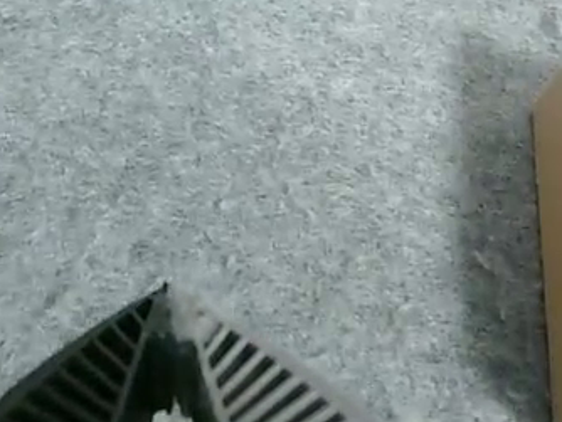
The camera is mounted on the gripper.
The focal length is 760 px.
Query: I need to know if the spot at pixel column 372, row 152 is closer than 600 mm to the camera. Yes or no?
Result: yes
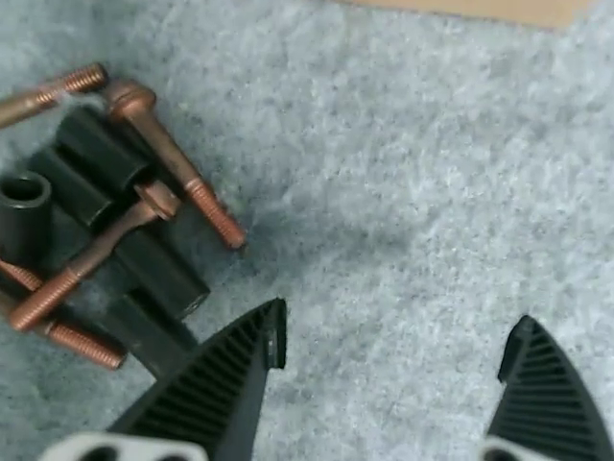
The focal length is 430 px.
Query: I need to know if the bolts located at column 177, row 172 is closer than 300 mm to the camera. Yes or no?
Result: yes
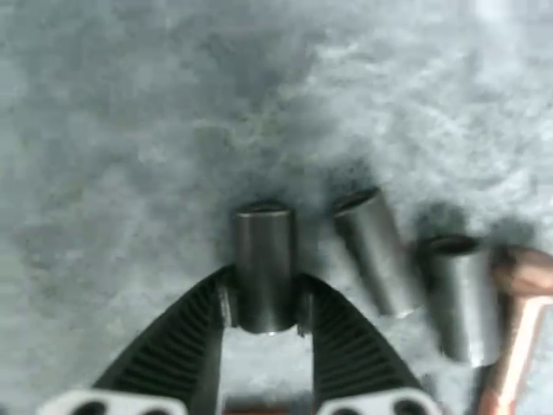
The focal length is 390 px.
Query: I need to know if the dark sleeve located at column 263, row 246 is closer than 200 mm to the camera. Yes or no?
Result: yes
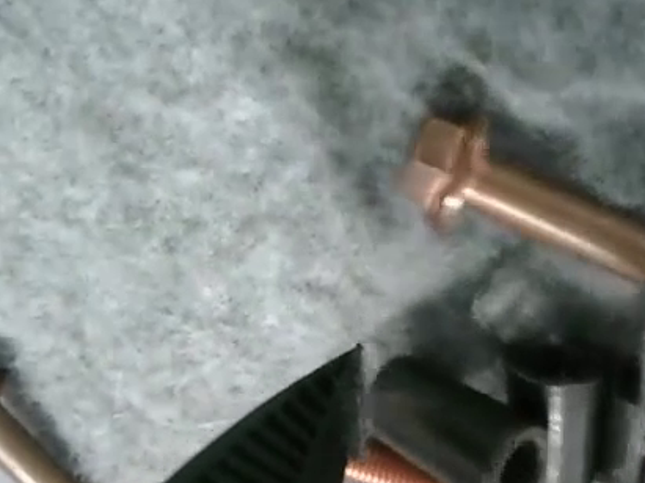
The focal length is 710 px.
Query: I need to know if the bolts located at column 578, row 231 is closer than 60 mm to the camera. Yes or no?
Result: no
